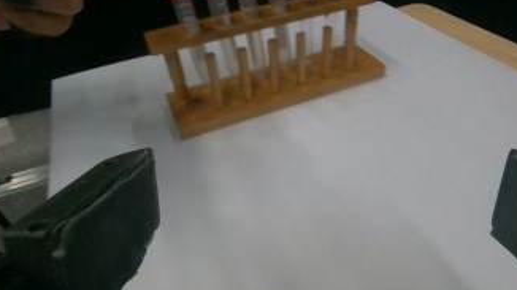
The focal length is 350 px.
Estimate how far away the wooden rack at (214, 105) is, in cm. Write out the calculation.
True size ≈ 20.0 cm
Edge pixels: (173, 83), (356, 30)
Size in pixels = √((356 - 173)² + (83 - 30)²) = 191 px
Distance = focal length · true size / size in pixels = 350 · 20.0 / 191 = 36.6 cm
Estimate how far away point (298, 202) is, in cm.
27.3
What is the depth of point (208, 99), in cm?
36.0
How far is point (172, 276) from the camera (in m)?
0.23
